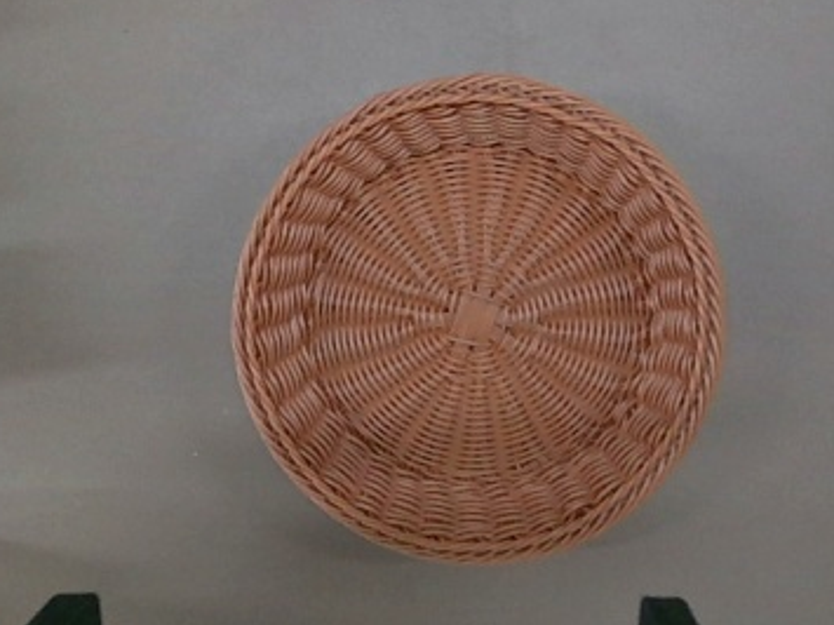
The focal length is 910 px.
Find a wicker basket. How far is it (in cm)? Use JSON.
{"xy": [478, 287], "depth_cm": 58.3}
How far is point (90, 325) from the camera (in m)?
0.61
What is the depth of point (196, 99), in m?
0.59
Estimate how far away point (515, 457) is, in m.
0.59
